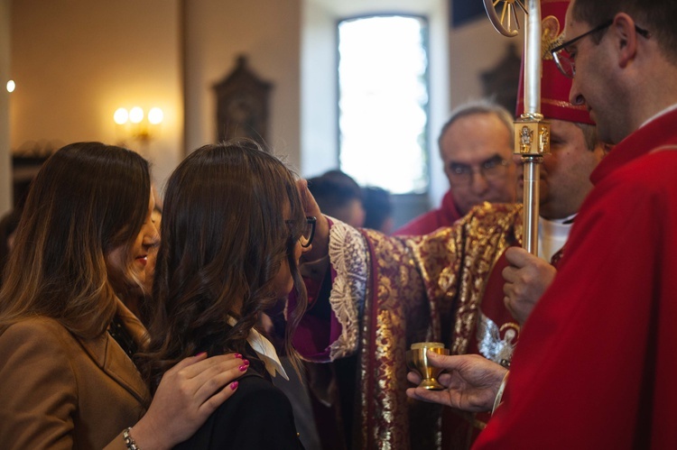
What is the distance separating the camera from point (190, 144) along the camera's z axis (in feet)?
32.5

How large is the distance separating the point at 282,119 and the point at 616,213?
845cm

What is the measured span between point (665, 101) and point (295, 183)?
0.89m

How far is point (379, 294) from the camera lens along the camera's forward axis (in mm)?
2523

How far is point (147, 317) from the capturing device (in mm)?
2311

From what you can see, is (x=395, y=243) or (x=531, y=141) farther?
(x=395, y=243)

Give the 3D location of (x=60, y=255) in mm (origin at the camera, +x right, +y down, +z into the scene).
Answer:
(-693, 77, 1990)

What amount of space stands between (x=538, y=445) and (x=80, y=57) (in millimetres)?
9846

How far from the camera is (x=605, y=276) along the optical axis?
1.22 m

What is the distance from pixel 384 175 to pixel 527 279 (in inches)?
323

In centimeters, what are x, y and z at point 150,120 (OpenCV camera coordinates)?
(-230, -128, 974)

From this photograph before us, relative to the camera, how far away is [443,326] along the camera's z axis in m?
2.65

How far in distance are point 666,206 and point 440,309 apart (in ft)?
4.76

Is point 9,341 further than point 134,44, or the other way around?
point 134,44

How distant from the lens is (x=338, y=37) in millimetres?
10172

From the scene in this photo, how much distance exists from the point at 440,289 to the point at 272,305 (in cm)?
91

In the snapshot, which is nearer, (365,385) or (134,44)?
(365,385)

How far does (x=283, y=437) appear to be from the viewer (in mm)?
1578

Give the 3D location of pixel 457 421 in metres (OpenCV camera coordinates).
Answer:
(0.37, 0.61, 2.46)

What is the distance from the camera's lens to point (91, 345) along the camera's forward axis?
6.36ft

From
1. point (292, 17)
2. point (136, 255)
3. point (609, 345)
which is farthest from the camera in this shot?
point (292, 17)

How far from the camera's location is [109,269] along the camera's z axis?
6.85 feet

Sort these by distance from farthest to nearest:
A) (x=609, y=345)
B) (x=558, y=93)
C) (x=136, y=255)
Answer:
(x=558, y=93) > (x=136, y=255) > (x=609, y=345)
